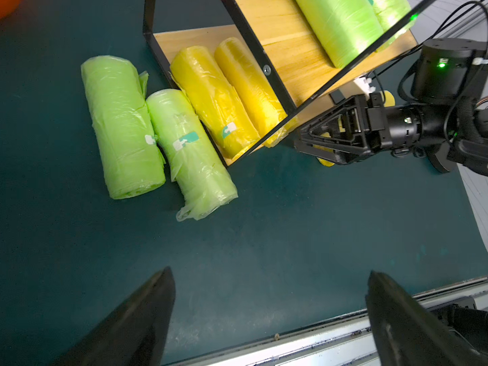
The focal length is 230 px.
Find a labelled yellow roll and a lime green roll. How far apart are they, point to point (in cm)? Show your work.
Labelled yellow roll: at (197, 75), depth ≈ 26.3 cm
Lime green roll: at (199, 173), depth ≈ 24.2 cm
Offset in the image plane ≈ 10.6 cm
Depth offset = 26.3 - 24.2 = 2.1 cm
Total distance = sqrt(offset in the image plane^2 + depth offset^2) = sqrt(10.6^2 + 2.1^2) = 10.8 cm
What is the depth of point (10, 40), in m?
0.235
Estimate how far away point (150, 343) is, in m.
0.080
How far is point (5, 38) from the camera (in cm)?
23.3
